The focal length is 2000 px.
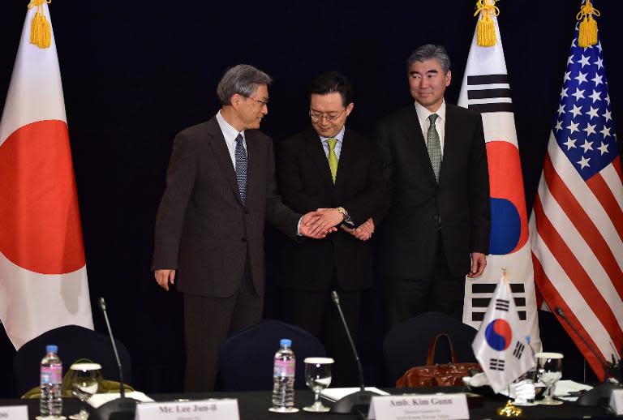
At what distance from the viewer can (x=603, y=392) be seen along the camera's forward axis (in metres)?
6.26

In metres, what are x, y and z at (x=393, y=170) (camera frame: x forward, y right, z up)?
(10.16, 0.41, 0.20)

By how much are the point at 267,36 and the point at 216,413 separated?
19.4 feet

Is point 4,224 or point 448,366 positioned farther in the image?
point 4,224

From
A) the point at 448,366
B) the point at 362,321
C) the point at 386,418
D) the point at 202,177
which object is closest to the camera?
the point at 386,418

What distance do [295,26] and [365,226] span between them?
1.78m

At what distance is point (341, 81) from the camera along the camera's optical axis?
991cm

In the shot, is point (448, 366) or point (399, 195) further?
point (399, 195)

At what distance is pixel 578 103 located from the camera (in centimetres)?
1108

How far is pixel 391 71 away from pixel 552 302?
1.60 meters

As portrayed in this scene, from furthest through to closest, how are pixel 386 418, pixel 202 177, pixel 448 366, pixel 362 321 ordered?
pixel 362 321 > pixel 202 177 > pixel 448 366 > pixel 386 418

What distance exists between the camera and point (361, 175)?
392 inches

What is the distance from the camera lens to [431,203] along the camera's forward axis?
397 inches

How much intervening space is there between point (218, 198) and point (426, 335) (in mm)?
1863

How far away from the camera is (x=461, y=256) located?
10102 mm

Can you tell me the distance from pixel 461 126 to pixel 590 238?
4.39ft

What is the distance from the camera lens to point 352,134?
10125 mm

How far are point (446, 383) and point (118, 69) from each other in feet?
14.3

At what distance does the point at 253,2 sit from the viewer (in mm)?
11133

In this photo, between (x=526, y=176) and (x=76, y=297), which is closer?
(x=76, y=297)

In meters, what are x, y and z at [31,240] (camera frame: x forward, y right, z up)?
(9.89, -1.39, -0.15)

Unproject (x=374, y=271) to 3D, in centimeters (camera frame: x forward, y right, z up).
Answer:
(1162, 37, -36)

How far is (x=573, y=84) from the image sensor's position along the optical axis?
11.1m
